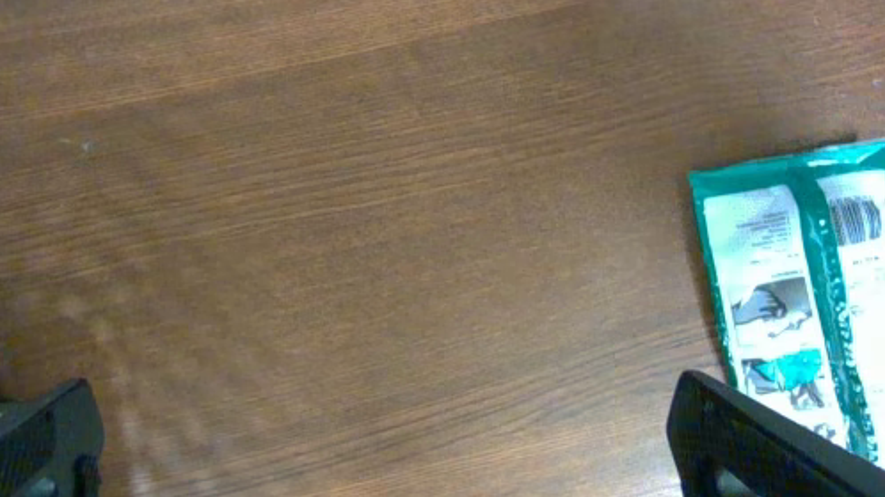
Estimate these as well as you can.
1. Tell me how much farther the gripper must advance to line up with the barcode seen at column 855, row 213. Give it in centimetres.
27.0 cm
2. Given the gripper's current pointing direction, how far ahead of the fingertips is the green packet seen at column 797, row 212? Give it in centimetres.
27.0 cm
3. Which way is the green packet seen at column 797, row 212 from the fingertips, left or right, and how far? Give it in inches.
right by 10.7 in
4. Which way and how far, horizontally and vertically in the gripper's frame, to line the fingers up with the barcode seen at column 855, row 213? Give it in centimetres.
right by 31.2 cm, then down by 10.2 cm
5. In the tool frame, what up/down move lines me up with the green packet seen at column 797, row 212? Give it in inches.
down by 4.0 in
